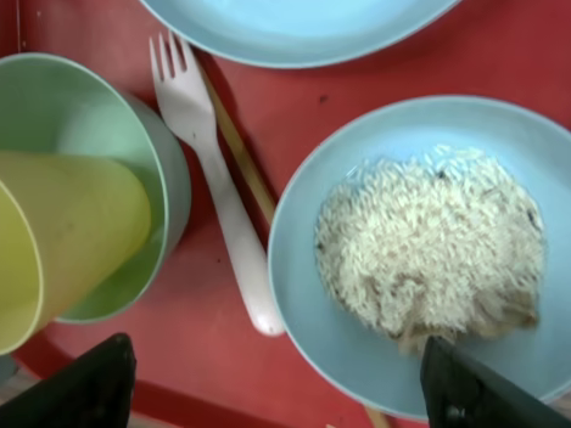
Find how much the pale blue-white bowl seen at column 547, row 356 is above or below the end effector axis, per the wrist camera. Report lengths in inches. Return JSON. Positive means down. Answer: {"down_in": 1.5}
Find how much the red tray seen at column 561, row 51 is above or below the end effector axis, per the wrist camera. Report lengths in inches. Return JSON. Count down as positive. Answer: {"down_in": -2.5}
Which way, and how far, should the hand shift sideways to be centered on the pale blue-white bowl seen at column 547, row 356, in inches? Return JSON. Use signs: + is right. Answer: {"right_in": 3.9}
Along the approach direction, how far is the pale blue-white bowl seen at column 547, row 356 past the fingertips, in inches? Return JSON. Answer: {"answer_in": 1.5}
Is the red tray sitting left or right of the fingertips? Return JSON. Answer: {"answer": "right"}
